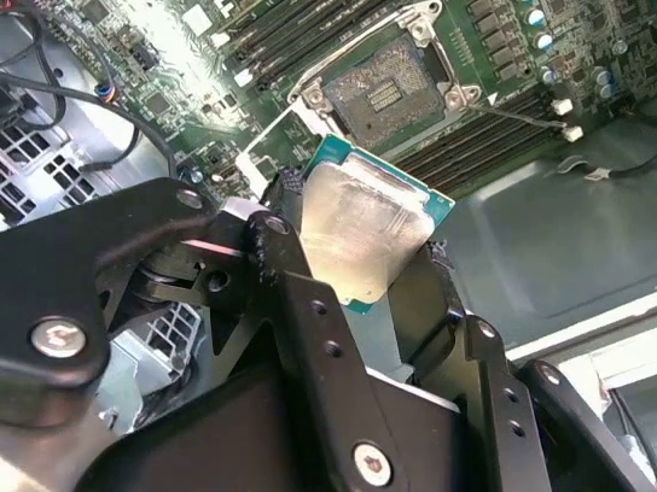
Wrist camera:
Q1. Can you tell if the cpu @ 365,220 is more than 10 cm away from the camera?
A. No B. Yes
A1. B. Yes

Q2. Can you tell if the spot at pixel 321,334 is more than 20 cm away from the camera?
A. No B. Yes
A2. A. No

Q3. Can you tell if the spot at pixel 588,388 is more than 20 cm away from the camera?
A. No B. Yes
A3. B. Yes

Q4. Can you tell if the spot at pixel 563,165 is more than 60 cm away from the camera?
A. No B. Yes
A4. A. No

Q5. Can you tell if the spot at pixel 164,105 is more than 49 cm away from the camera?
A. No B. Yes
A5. A. No

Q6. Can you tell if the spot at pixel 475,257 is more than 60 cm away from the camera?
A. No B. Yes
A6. A. No

